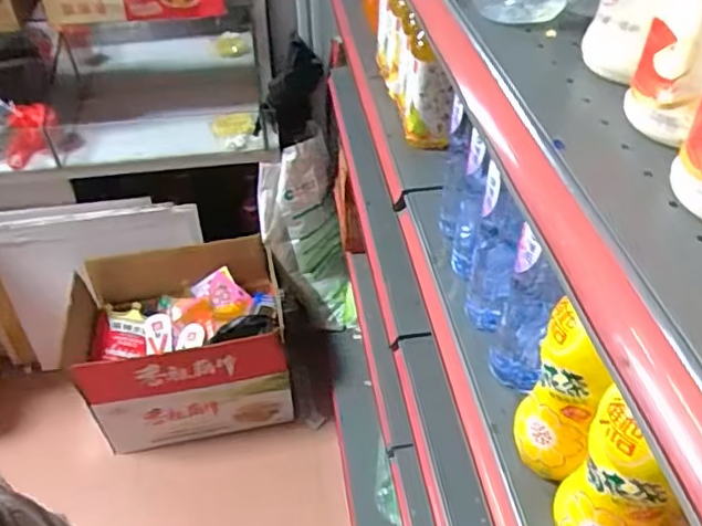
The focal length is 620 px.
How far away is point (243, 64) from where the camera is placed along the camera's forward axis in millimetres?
2148

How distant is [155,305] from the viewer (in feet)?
6.405

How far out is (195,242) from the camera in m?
1.902

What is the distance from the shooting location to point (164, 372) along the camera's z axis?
63.12 inches

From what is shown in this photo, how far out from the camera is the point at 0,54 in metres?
2.133

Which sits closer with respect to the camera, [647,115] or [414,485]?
[647,115]

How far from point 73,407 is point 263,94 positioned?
3.718 ft

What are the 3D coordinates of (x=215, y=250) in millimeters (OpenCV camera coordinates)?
(-410, -38, 1886)

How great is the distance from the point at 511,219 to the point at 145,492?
1.708 meters

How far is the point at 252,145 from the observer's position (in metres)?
1.729

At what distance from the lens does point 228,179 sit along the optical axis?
1.783 m

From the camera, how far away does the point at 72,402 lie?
1952mm

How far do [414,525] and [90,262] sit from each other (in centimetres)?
127.4

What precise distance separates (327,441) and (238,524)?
36.0cm

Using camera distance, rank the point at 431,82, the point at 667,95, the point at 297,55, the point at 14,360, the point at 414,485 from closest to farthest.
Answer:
the point at 667,95
the point at 431,82
the point at 414,485
the point at 297,55
the point at 14,360

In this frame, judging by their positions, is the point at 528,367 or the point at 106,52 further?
the point at 106,52

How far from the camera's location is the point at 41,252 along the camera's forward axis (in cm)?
185.2

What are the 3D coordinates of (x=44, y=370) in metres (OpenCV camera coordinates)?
(-1.011, 0.356, 2.064)

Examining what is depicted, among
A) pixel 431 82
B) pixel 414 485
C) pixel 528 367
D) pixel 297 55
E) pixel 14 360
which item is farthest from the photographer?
pixel 14 360

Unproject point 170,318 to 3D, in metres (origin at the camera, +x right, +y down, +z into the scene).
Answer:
(-0.545, 0.169, 1.892)

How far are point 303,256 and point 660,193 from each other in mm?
1610

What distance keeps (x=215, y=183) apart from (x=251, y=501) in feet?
3.064

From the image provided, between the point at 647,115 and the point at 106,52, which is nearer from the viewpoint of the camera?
the point at 647,115
